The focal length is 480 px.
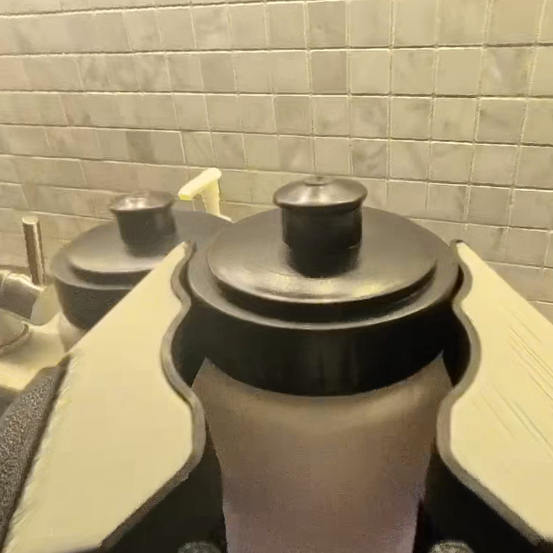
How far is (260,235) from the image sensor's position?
0.12 meters

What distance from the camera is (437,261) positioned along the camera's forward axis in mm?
112

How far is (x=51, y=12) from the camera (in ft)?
1.30

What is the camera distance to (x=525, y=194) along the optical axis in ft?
1.00

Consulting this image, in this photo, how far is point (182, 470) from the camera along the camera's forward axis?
0.07 m

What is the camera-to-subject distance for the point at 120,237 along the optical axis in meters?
0.17
